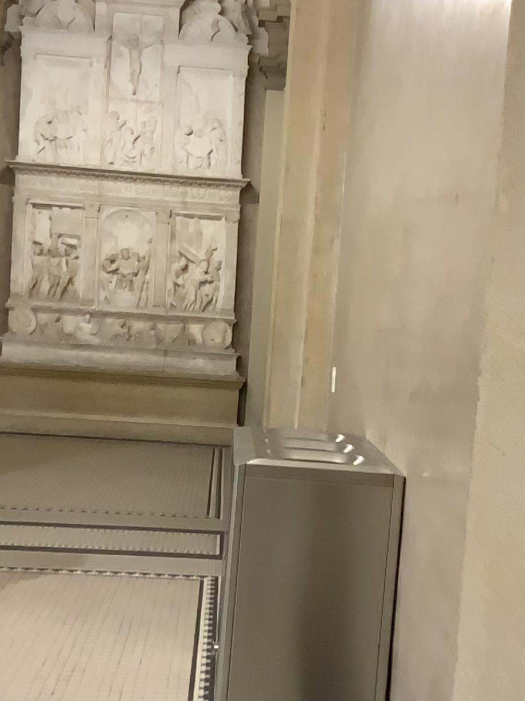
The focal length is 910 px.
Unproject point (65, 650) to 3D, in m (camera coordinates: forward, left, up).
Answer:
(3.85, 0.84, -1.27)

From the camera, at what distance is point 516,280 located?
1.46m

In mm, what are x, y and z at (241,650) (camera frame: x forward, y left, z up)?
(3041, 72, -1008)

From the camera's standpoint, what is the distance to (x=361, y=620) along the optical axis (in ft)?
9.99

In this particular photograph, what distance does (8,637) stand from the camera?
3949 mm

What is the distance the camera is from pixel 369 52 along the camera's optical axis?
4.47 metres

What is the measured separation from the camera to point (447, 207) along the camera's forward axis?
2.74 metres

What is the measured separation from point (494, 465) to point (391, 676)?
1663mm

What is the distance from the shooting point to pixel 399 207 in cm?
356

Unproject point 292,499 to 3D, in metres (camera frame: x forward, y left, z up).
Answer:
(3.03, -0.10, -0.50)

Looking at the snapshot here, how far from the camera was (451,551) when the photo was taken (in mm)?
2374

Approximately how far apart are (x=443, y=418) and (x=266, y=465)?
69 centimetres

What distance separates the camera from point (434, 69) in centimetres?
301

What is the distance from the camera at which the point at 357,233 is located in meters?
4.55
